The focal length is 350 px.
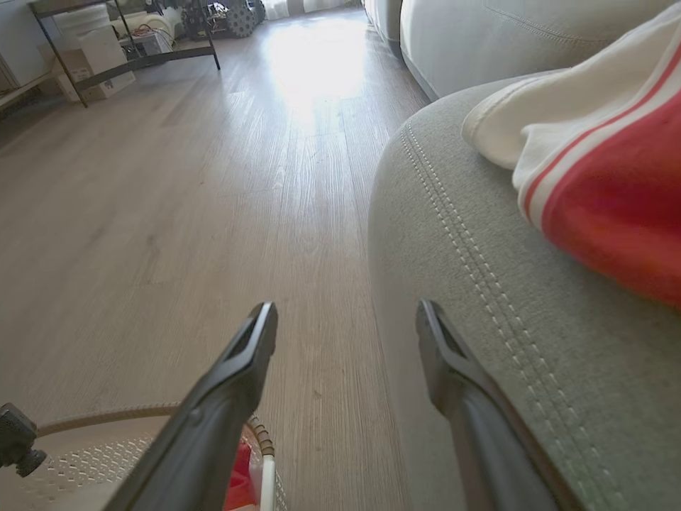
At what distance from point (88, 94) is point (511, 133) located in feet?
7.47

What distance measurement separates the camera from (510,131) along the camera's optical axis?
180mm

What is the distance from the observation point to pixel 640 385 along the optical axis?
0.352 ft

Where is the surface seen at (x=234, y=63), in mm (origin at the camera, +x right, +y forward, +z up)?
(-614, 2020, 1110)

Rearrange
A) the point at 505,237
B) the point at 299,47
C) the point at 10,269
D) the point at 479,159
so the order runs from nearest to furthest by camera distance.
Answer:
1. the point at 505,237
2. the point at 479,159
3. the point at 10,269
4. the point at 299,47

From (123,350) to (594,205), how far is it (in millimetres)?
674

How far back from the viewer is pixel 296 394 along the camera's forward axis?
0.48 meters

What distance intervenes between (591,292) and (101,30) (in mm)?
2432

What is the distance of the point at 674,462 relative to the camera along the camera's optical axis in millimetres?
93

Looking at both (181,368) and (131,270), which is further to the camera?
(131,270)

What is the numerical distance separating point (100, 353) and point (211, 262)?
0.24 metres

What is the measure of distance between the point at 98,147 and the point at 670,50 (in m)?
1.63

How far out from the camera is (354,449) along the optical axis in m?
0.42

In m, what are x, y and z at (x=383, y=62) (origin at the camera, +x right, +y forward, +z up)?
(0.197, 1.603, 0.888)

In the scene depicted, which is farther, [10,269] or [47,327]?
[10,269]

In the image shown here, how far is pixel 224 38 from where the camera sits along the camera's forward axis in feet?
8.74

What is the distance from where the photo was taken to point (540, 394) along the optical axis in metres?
0.12

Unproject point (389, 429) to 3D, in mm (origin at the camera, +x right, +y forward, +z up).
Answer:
(60, 432, -215)

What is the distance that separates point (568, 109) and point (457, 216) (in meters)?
0.07

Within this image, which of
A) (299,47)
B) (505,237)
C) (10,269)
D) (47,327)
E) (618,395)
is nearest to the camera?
(618,395)

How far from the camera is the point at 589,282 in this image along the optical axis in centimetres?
13.4

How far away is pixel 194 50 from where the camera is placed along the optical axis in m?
1.86

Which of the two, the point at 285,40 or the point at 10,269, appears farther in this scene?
the point at 285,40
